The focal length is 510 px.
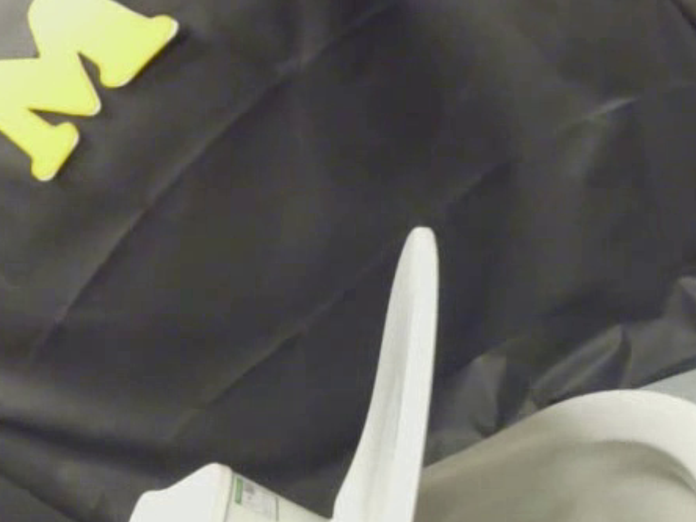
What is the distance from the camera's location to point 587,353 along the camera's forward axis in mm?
951

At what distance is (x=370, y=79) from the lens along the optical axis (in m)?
0.792

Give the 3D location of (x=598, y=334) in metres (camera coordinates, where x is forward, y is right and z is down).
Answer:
(0.940, 0.512, 0.152)

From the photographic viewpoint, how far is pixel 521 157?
2.756 feet

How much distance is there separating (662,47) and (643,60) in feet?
0.167

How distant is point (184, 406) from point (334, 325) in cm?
43.1

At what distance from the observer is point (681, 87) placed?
621 millimetres

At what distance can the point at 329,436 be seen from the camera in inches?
43.97

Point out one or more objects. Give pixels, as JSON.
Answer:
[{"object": "white toilet lid", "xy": [397, 408]}]

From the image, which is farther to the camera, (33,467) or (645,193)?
(33,467)

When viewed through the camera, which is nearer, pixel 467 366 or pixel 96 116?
pixel 96 116

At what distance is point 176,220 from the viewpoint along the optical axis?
89.5cm

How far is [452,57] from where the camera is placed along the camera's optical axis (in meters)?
0.766

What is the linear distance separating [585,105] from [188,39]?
0.662m

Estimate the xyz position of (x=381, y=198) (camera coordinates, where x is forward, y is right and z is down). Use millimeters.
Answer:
(885, 56, -128)

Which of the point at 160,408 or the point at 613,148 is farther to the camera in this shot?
the point at 160,408

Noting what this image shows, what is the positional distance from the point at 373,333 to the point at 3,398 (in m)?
0.959

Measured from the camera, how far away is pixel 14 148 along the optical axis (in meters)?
0.806
